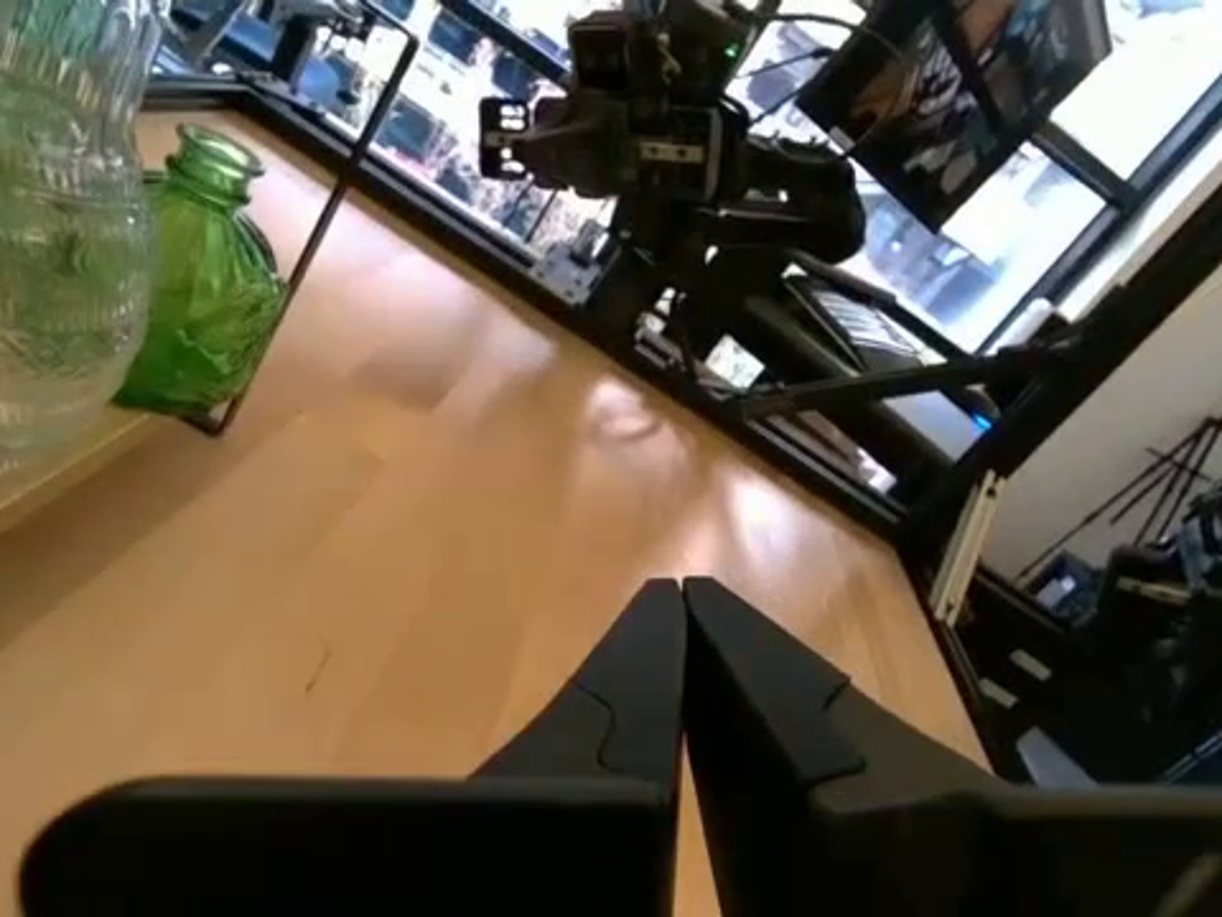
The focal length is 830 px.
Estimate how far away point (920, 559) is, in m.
0.78
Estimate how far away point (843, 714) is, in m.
0.07
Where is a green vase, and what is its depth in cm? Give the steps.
Location: (220, 291)
Endpoints: (191, 414), (232, 140)
Apparent size = √((232 − 191)² + (414 − 140)²) = 277 px
Physical size ≈ 8.9 cm
Distance = focal length × physical size / apparent size = 830 × 8.9 / 277 = 26.7 cm
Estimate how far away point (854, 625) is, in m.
0.58
